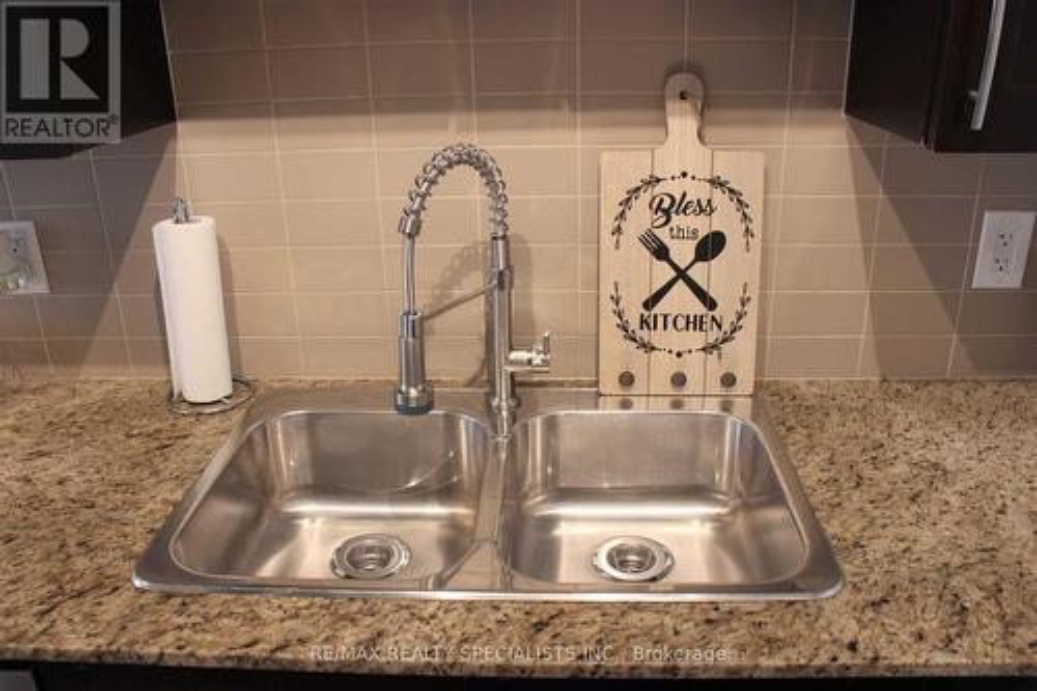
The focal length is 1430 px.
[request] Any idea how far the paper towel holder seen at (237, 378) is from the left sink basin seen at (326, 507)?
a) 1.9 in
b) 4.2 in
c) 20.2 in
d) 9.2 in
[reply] d) 9.2 in
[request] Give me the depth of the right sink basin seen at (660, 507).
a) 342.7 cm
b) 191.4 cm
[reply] b) 191.4 cm
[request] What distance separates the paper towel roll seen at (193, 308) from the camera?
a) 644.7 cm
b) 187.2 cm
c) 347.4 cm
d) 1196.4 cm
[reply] b) 187.2 cm
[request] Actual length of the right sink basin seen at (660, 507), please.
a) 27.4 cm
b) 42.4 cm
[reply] b) 42.4 cm
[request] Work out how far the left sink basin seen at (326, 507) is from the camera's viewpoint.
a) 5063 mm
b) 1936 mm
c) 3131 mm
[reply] b) 1936 mm
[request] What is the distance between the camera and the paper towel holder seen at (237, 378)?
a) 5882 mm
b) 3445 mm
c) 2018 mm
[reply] c) 2018 mm
